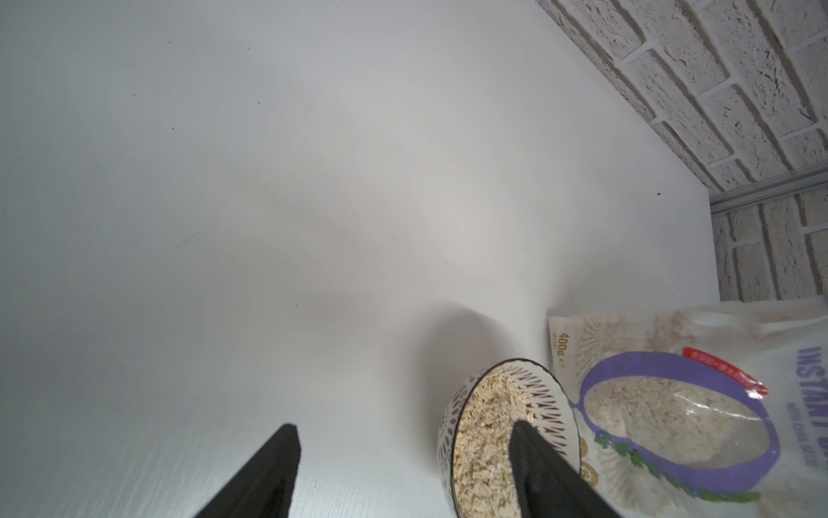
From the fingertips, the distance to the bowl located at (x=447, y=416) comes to 3.8 inches.
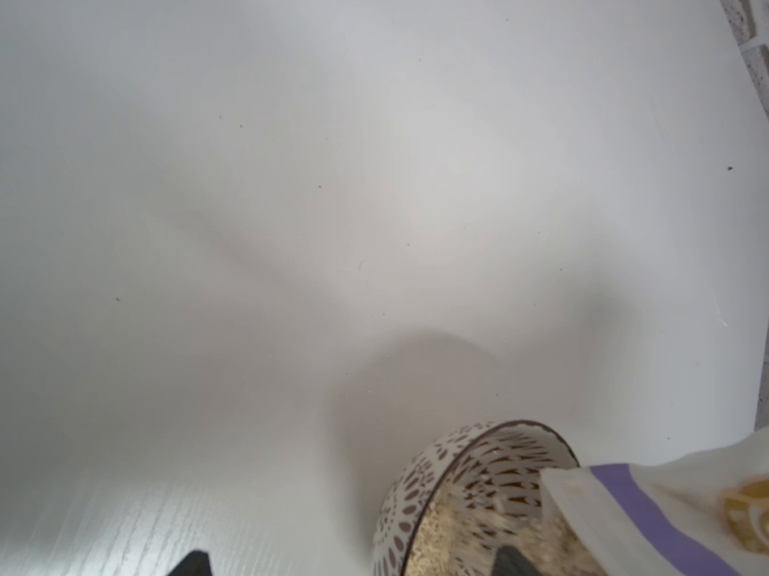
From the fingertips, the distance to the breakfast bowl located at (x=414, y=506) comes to 1.5 inches.
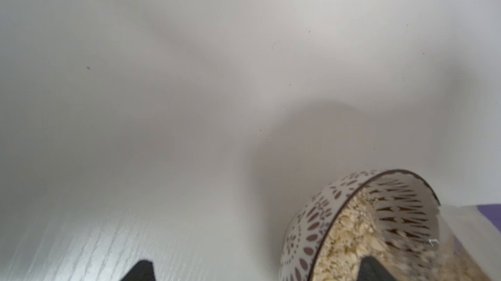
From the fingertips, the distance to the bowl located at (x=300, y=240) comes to 1.7 inches.
